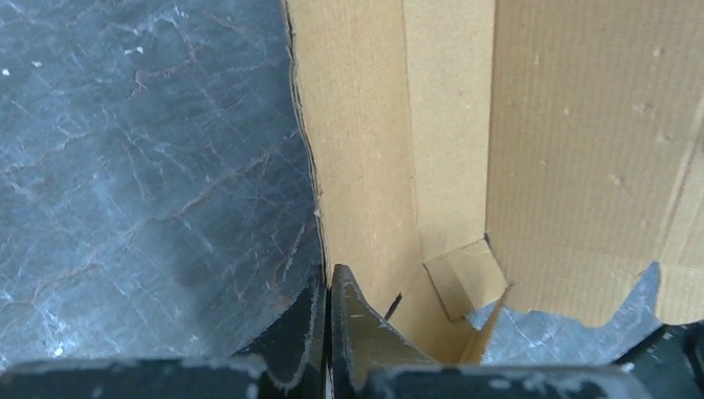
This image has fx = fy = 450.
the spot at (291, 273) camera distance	24.1 centimetres.
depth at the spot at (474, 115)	22.4 centimetres.
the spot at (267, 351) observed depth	8.0 centimetres.
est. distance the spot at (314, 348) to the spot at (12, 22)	23.1 centimetres.
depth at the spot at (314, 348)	8.3 centimetres.
